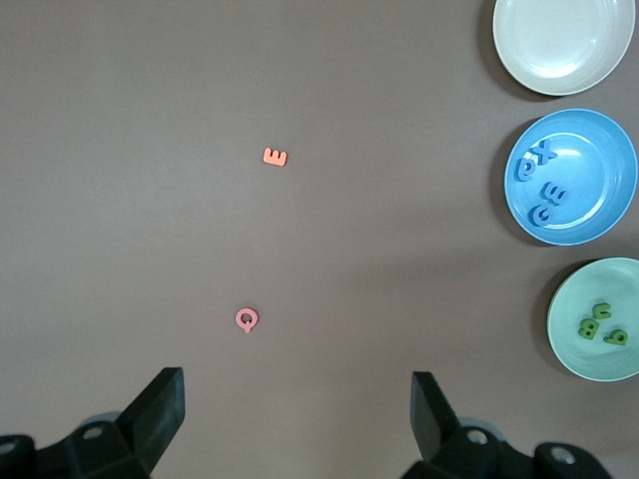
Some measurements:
Operator: At what distance from the camera does the spot at pixel [134, 228] appear?
a: 0.295 metres b: 0.149 metres c: 1.151 metres d: 0.583 metres
Robot: d
Operator: At what distance from the camera does the spot at pixel [153, 333] appear?
a: 0.605 metres b: 1.040 metres
Robot: a
Operator: At what distance from the camera does the spot at pixel [493, 344] appear?
a: 0.358 metres b: 0.619 metres
Robot: b
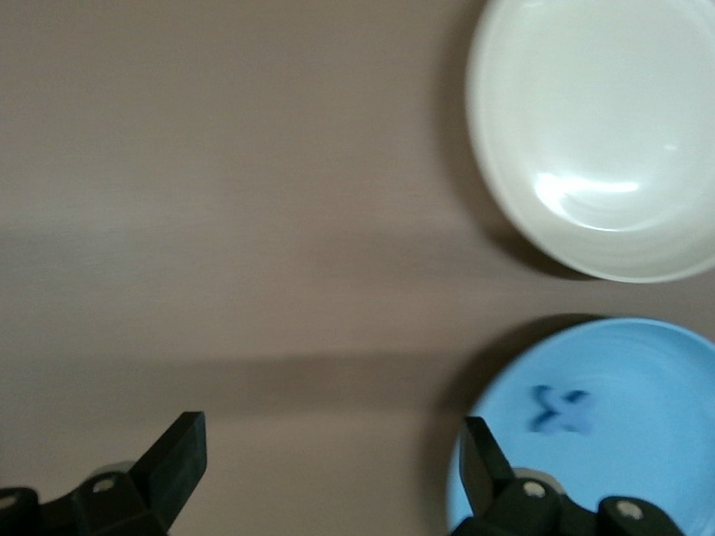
Operator: At what distance from the camera does the spot at pixel [632, 132] appear?
a: 0.258 metres b: 0.412 metres c: 0.658 metres d: 1.050 metres
Robot: a
Operator: At what distance from the camera does the spot at pixel [199, 158] appear?
a: 0.237 metres b: 0.163 metres c: 0.112 metres
Robot: a
Operator: At what distance from the camera does the spot at pixel [170, 380] appear?
a: 0.243 metres b: 0.058 metres c: 0.499 metres d: 0.119 metres
Robot: a
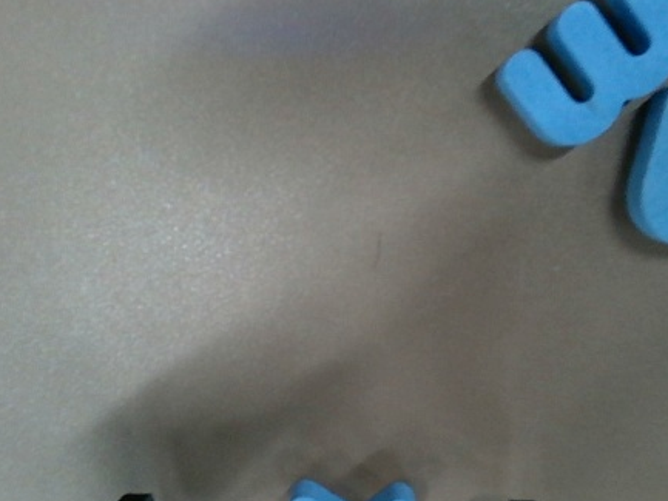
Operator: At what distance from the camera does the spot at pixel [505, 208] appear?
a: 0.134 metres b: 0.196 metres c: 0.091 metres
Robot: a
Operator: At what distance from the camera does the spot at pixel [523, 147] appear?
a: 0.067 metres b: 0.131 metres
Robot: b
Operator: At what distance from the camera does the spot at pixel [445, 154] appear?
a: 0.065 metres b: 0.133 metres
Robot: b
